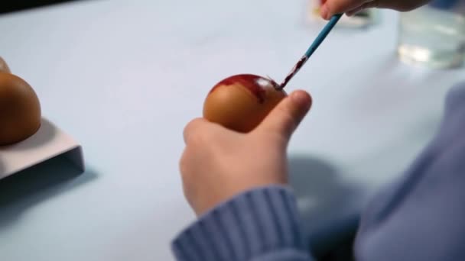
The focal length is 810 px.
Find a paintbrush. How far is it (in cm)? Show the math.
Pixel: (311, 49)
Edges: (280, 88), (339, 14)
Size in the image = sqrt((339 - 280)**2 + (88 - 14)**2) = 95 px
True size ~ 6.4 cm
Depth = focal length * true size / size in the image = 810 * 6.4 / 95 = 54.6 cm
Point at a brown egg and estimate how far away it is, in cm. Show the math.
Pixel: (242, 101)
Edges: (203, 112), (283, 90)
Size in the image = sqrt((283 - 203)**2 + (112 - 90)**2) = 83 px
True size ~ 5.1 cm
Depth = focal length * true size / size in the image = 810 * 5.1 / 83 = 49.8 cm
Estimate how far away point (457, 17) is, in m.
0.67
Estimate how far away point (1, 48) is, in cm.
68.3
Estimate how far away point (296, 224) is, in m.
0.44
